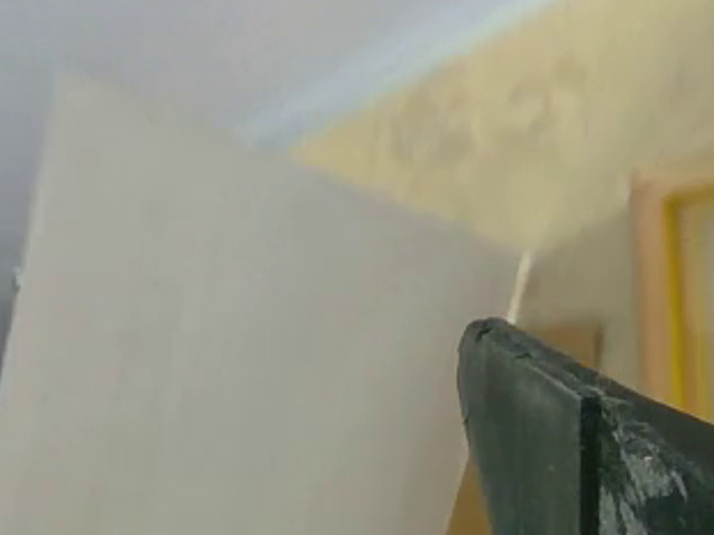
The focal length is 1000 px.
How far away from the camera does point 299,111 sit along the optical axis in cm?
68.0

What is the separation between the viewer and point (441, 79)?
0.602 meters

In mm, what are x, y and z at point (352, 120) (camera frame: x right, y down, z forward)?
(-5, -94, 648)

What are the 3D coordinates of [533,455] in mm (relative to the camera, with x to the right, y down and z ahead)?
(21, 23, 127)

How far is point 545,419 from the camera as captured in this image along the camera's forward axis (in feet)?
0.402

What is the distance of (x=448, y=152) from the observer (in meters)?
0.585

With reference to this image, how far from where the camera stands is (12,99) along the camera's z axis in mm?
657

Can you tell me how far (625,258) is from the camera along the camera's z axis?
49.5 cm

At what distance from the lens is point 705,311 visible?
1.516 ft

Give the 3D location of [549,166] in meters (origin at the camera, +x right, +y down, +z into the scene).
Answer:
(0.095, -0.052, 0.534)

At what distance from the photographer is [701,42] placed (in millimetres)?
492

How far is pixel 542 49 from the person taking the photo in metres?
0.554

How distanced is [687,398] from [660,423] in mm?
366

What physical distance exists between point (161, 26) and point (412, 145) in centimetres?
16.7

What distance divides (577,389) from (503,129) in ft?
1.493
